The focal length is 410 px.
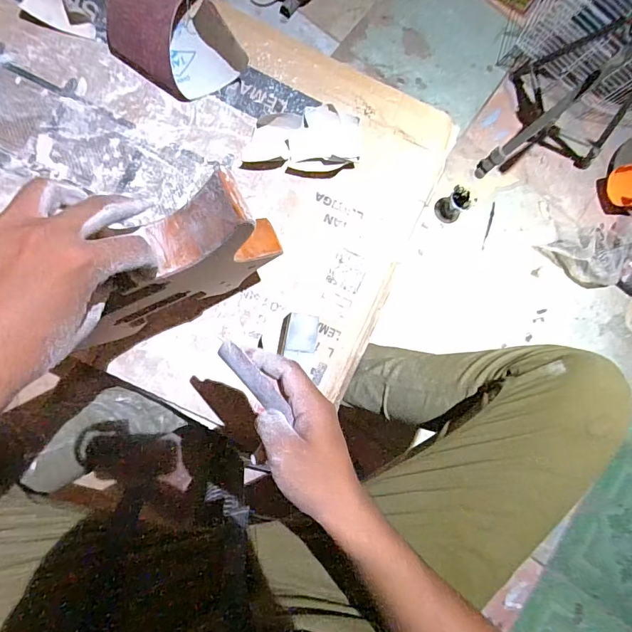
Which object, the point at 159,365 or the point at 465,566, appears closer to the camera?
the point at 465,566

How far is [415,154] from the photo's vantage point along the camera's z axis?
0.582 metres

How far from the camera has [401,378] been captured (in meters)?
0.575

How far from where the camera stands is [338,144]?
566 mm

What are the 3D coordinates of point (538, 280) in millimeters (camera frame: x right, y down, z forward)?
(589, -95, 1084)

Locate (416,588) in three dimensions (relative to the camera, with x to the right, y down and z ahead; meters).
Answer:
(0.075, 0.204, 0.306)

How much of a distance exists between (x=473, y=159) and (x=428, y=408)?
2.599 ft

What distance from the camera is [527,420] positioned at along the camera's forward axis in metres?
0.435

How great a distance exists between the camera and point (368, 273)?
573 millimetres

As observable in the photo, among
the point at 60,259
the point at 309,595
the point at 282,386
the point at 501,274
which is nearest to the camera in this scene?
the point at 60,259

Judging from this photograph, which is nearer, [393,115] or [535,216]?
[393,115]

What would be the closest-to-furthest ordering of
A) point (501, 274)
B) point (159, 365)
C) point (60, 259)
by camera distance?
1. point (60, 259)
2. point (159, 365)
3. point (501, 274)

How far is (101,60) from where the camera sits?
56.1cm

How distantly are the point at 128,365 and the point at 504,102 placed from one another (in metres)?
1.152

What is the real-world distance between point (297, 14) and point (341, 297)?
89.0 cm

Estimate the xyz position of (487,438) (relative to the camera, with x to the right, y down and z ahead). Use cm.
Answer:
(18.3, 13.0, 43.6)

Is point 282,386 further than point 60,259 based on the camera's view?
Yes

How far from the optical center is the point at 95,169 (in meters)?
0.557

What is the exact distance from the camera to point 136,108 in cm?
56.4

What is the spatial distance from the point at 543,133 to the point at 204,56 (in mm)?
902

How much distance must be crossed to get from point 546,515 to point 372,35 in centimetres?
115.9

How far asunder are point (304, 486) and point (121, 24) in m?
0.599

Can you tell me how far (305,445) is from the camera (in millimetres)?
309
